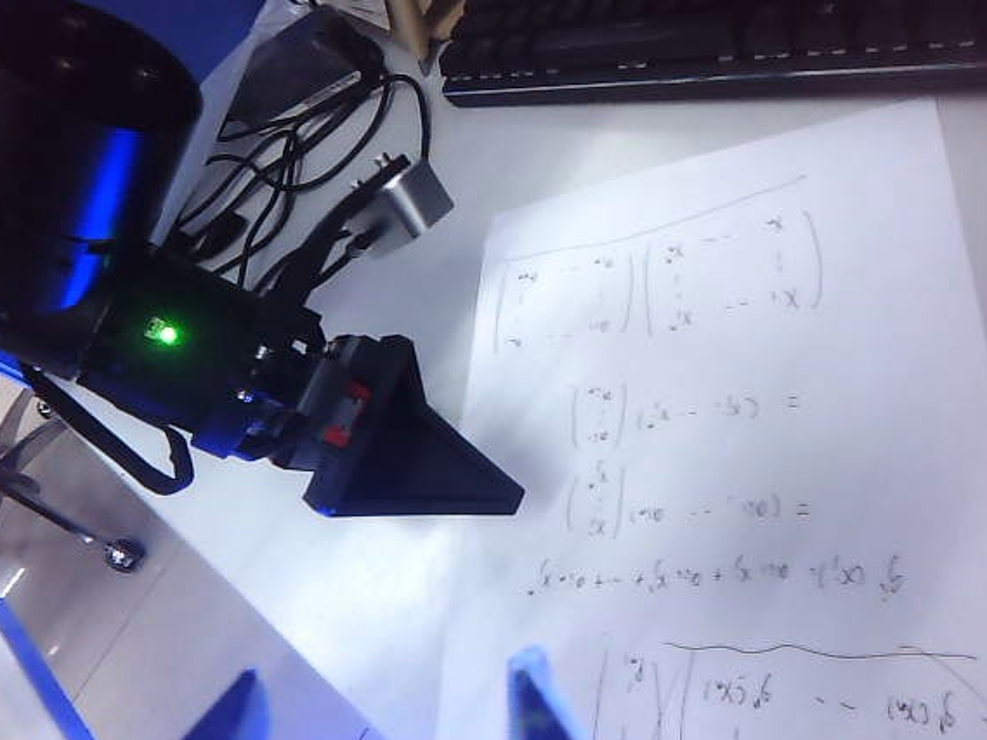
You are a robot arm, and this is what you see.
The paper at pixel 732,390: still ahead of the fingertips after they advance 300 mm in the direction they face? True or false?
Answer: False.
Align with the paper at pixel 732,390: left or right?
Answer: Right.
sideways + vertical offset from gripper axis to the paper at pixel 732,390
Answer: Right 115 mm / down 91 mm.
